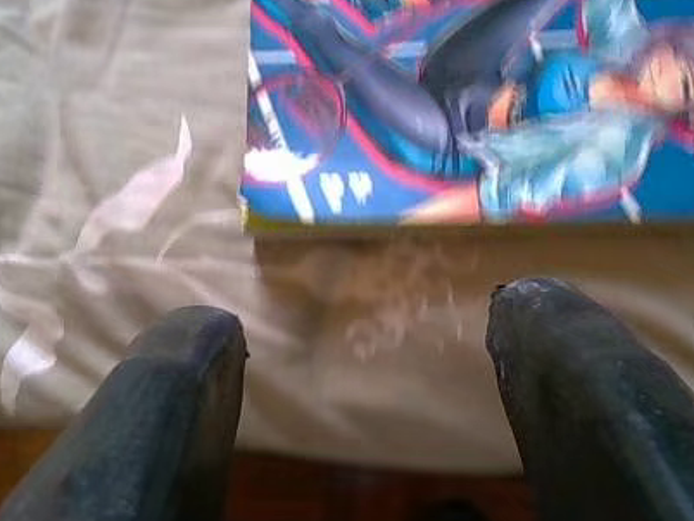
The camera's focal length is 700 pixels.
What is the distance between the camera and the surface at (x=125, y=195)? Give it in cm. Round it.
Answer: Depth: 29 cm.
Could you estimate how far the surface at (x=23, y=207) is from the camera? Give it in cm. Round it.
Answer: 30 cm from the camera.
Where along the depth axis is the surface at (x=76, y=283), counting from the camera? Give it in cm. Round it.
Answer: Maybe 29 cm.
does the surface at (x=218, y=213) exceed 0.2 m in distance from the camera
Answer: yes
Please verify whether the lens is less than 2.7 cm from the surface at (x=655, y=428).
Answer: no
